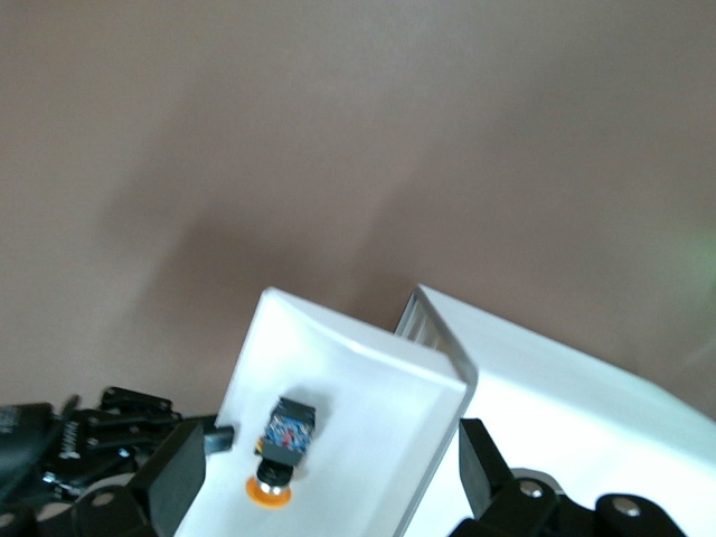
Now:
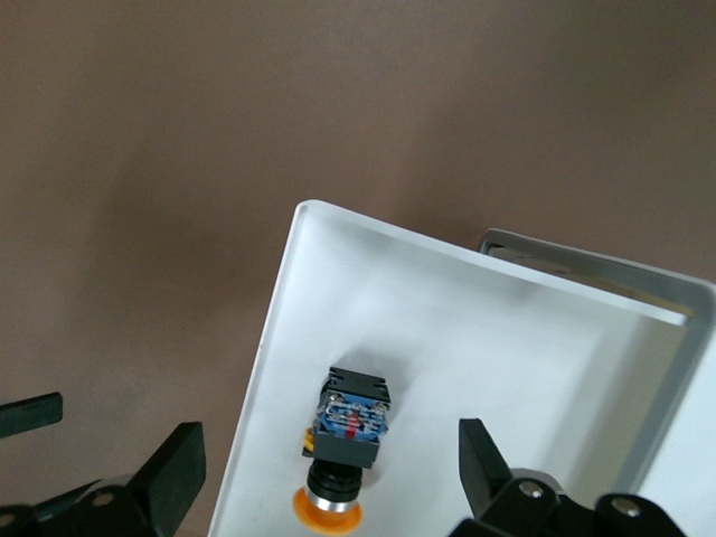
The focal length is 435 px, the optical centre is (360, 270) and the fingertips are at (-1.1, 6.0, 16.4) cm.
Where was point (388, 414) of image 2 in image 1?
[314, 431]
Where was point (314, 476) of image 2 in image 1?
[261, 468]
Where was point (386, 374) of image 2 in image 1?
[316, 404]
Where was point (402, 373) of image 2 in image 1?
[327, 404]
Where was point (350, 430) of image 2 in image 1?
[286, 441]
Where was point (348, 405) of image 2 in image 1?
[285, 425]
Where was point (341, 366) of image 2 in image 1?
[287, 396]
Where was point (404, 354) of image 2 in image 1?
[330, 392]
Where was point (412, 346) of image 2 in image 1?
[335, 387]
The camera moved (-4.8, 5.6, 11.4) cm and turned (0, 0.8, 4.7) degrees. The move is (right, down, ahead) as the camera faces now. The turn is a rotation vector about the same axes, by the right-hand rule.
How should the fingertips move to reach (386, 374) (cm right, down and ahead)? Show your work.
Match in image 1: (316, 404)
Lens distortion: small
With the camera's turn undone = (316, 404) rotated by (0, -0.8, -4.7) degrees = (321, 408)
Disparity in x = 321 - 386 = -65 px
Pixels from centre = 321 - 360 = -39 px
Depth = (focal length * move right - pixels from centre * move ahead) / disparity = (435 * (-4.8) - (-39) * 11.4) / (-65) = (-2088 - (-444.6)) / (-65) = -1643.4 / (-65) = 25.3 cm
Right of the camera = (x - centre x) * depth / focal length = (386 - 360) * 25.3 / 435 = 1.5 cm
Down from the camera = (y - centre y) * depth / focal length = (374 - 270) * 25.3 / 435 = 6.0 cm
Offset = (right, down, depth) - fingertips = (1.5, 6.0, 25.3) - (-1.1, 6.0, 16.4) = (2.6, 0.0, 8.9) cm
Between the fingers? no
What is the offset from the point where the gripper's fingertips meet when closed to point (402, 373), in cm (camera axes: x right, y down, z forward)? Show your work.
Match in image 1: (327, 404)
Lens distortion: small
With the camera's turn undone = (327, 404) rotated by (0, -0.8, -4.7) degrees = (332, 407)
Disparity in x = 332 - 402 = -70 px
Pixels from centre = 332 - 360 = -28 px
Depth = (focal length * move right - pixels from centre * move ahead) / disparity = (435 * (-4.8) - (-28) * 11.4) / (-70) = (-2088 - (-319.2)) / (-70) = -1768.8 / (-70) = 25.3 cm
Right of the camera = (x - centre x) * depth / focal length = (402 - 360) * 25.3 / 435 = 2.4 cm
Down from the camera = (y - centre y) * depth / focal length = (373 - 270) * 25.3 / 435 = 6.0 cm
Offset = (right, down, depth) - fingertips = (2.4, 6.0, 25.3) - (-1.1, 6.0, 16.4) = (3.5, 0.0, 8.9) cm
Between the fingers? no
